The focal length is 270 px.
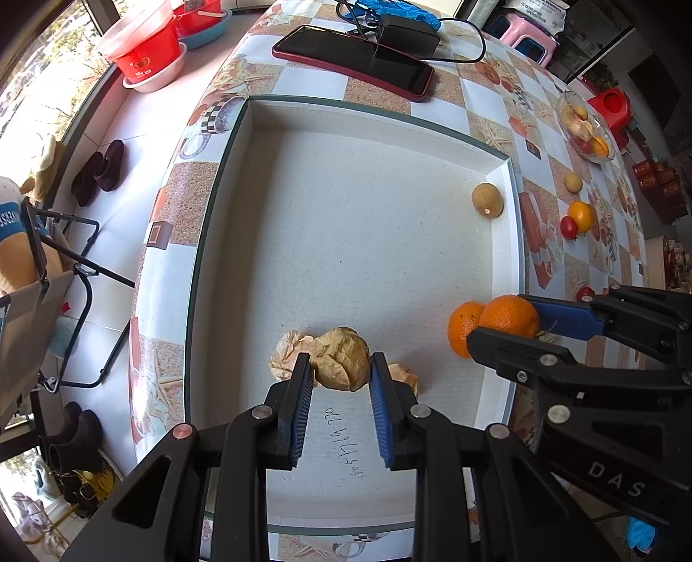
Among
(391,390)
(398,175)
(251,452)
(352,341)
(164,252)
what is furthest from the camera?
(398,175)

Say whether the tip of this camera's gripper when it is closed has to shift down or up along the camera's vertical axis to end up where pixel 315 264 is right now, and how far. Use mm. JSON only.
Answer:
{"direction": "up", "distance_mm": 54}

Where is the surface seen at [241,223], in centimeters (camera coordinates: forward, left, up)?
(15.7, 6.3, 4.6)

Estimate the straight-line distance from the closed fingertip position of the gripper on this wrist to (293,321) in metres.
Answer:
0.042

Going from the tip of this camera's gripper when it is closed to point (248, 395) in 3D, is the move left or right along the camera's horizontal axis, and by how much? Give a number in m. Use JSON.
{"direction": "left", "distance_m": 0.056}

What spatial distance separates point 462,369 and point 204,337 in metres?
0.171

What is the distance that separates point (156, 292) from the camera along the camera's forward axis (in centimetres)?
14.6

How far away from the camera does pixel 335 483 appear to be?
150 millimetres

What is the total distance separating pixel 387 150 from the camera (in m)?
0.175

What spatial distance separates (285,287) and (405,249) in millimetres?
81

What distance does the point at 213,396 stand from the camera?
14.6 centimetres

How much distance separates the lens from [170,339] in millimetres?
144

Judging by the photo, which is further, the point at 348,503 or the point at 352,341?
the point at 348,503

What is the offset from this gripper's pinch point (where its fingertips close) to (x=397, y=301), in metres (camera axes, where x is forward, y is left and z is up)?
(0.036, -0.037, 0.030)

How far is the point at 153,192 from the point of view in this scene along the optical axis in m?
0.662

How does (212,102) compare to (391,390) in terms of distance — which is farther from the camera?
(212,102)

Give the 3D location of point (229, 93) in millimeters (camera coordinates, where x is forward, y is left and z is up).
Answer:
(163, 94, 172)

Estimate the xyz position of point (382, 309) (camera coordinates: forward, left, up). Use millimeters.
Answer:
(164, -27, -9)

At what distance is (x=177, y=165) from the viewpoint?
15.5 cm

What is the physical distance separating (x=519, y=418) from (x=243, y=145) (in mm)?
307

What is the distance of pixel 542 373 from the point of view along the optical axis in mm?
68

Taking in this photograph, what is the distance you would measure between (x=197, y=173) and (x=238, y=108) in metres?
0.067

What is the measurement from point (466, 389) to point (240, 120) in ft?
0.786

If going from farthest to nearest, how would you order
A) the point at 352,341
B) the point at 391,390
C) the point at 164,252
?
the point at 164,252 > the point at 352,341 > the point at 391,390

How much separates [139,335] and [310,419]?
12.9 centimetres

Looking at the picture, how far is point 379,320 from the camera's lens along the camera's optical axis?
0.163m

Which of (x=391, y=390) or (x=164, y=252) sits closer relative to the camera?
(x=391, y=390)
